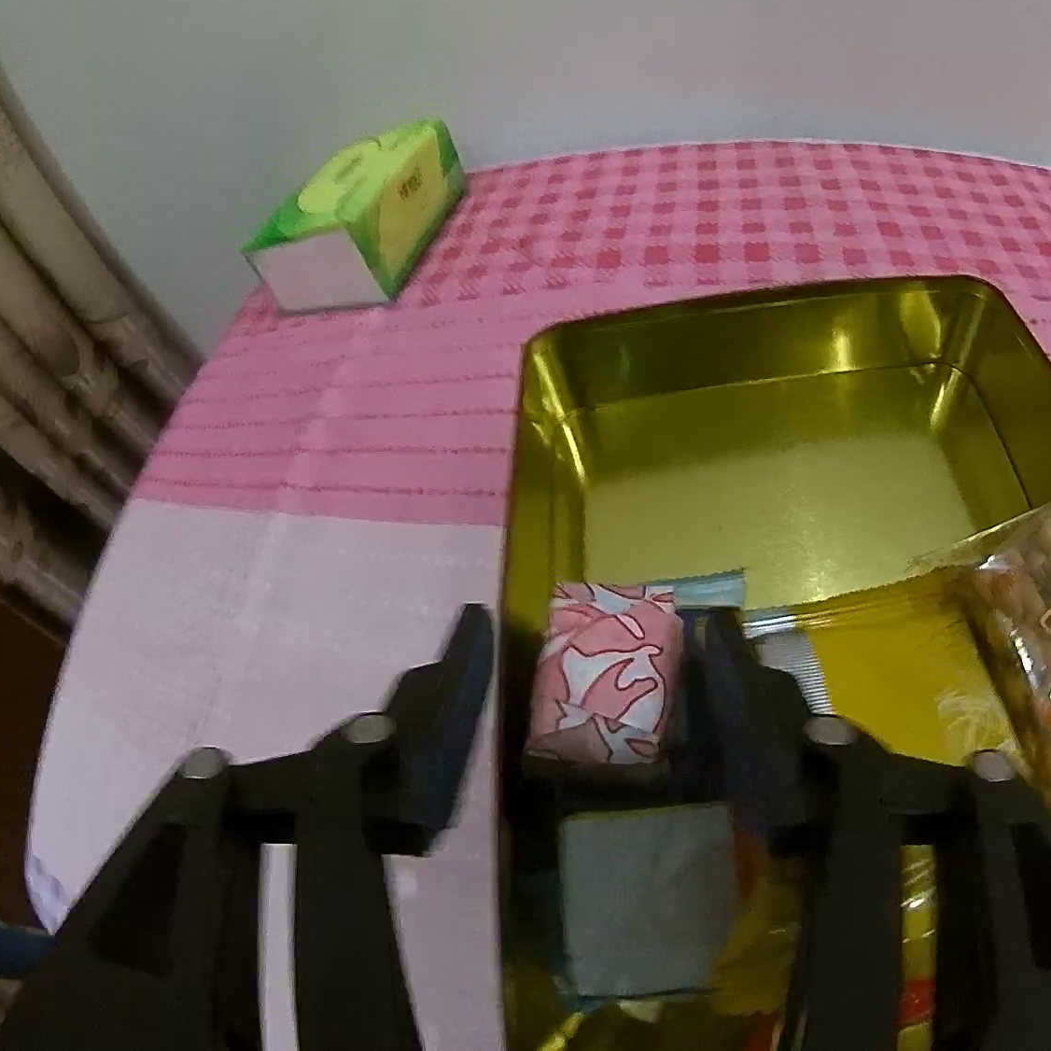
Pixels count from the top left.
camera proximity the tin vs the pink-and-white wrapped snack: pink-and-white wrapped snack
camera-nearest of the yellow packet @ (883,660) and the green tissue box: yellow packet
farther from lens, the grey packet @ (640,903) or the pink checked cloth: pink checked cloth
